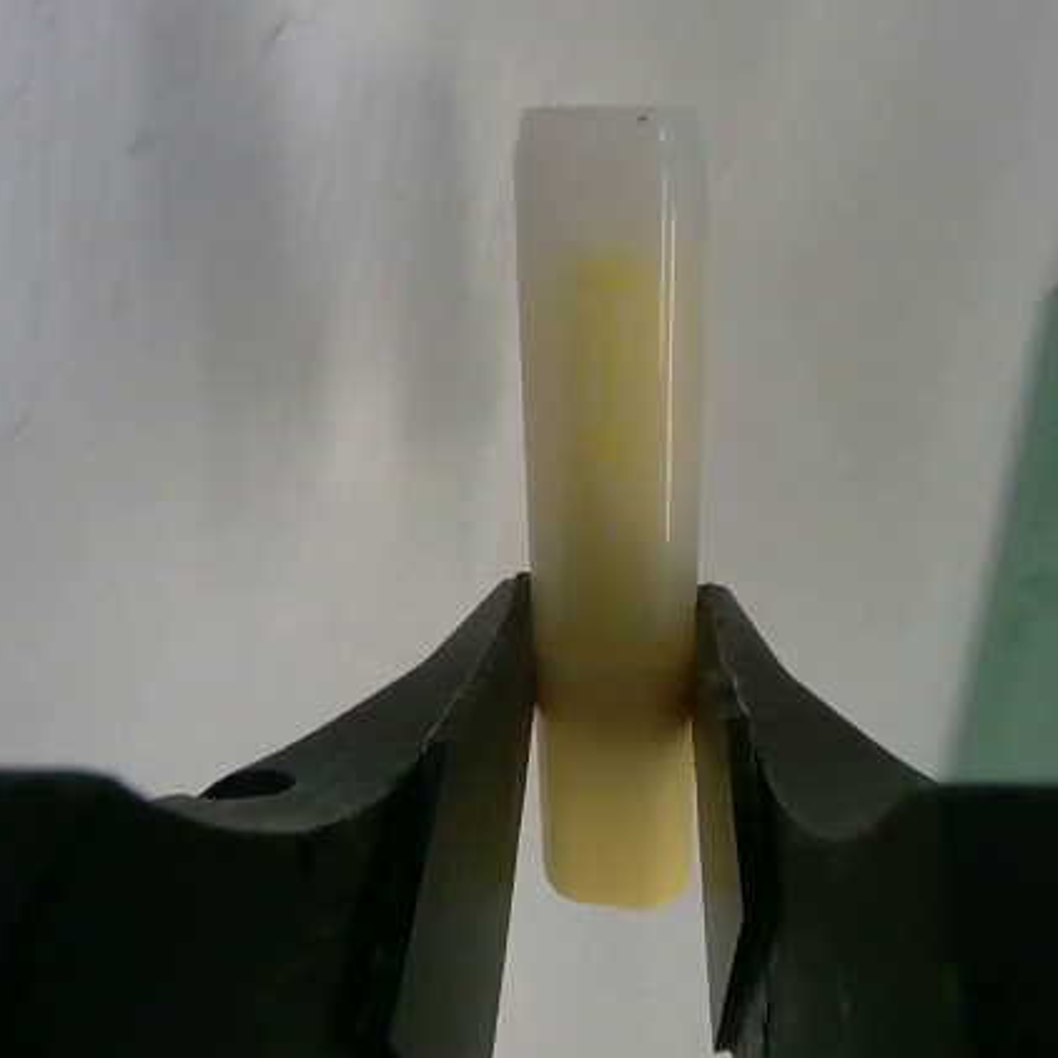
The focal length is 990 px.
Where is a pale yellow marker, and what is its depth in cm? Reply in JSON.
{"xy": [607, 429], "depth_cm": 12.2}
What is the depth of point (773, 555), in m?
0.283
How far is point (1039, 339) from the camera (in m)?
0.275
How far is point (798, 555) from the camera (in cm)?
28.7
